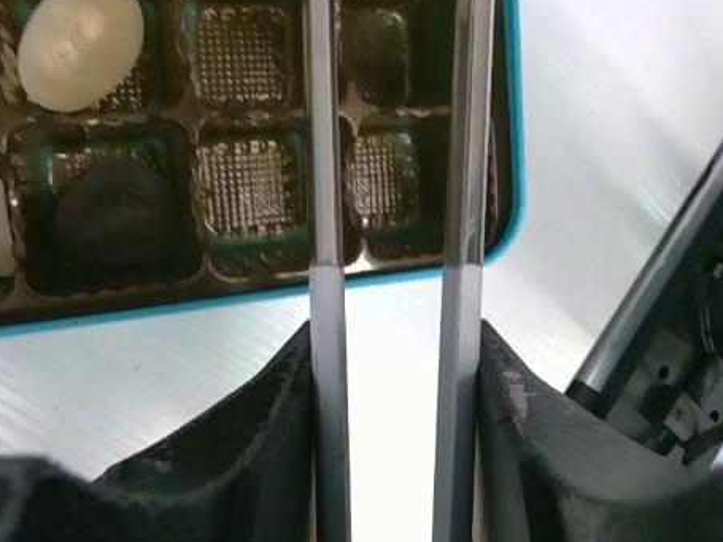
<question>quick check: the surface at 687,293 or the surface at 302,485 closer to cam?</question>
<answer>surface at 302,485</answer>
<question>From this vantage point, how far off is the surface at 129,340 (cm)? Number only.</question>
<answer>22.4</answer>
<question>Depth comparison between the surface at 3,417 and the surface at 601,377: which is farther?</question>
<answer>surface at 601,377</answer>
